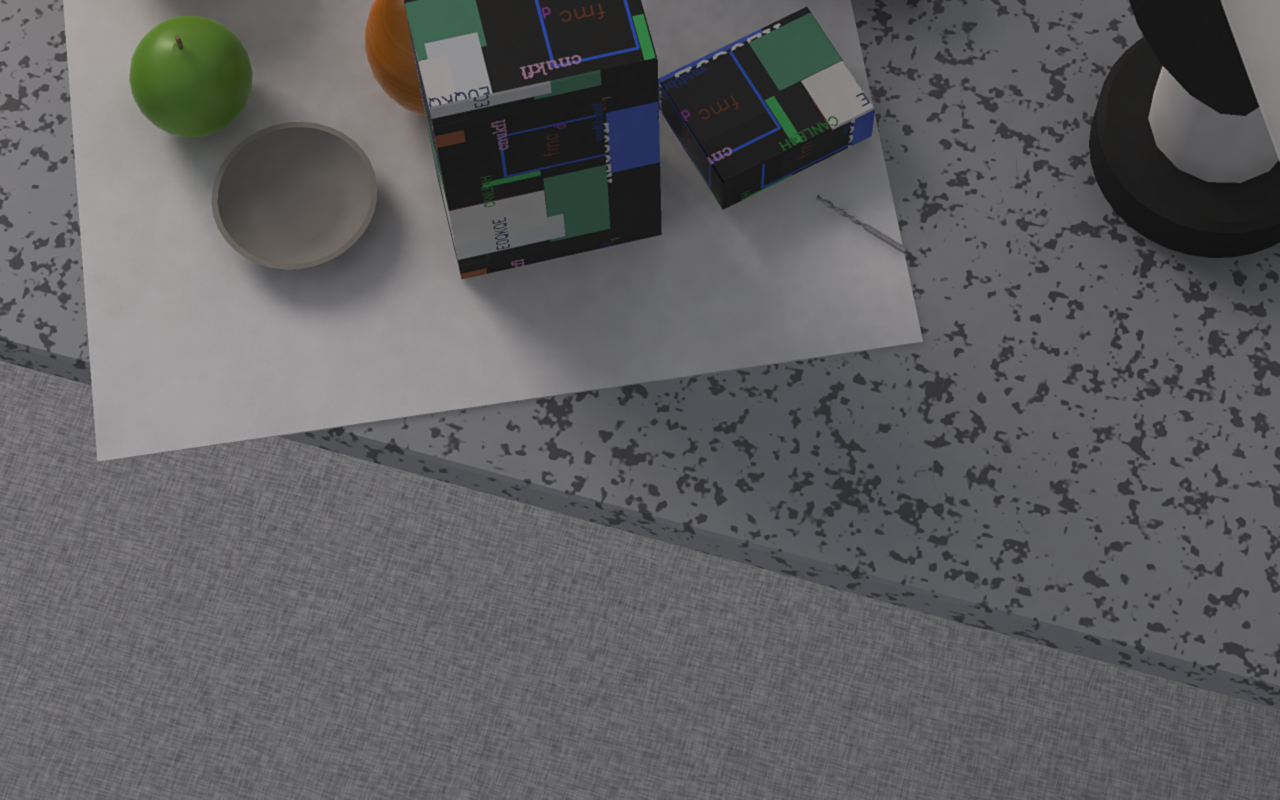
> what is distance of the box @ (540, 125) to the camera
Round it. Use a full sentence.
The z-distance from the camera to the box @ (540, 125) is 4 ft.
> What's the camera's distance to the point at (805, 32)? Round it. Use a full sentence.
The range from the camera to the point at (805, 32) is 4 ft.
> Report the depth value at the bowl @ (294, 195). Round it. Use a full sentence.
The bowl @ (294, 195) sits 4 ft from the camera.
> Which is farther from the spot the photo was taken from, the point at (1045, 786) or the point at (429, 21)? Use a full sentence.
Measured from the camera, the farther of the point at (1045, 786) and the point at (429, 21) is the point at (1045, 786).
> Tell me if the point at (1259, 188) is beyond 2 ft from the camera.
yep
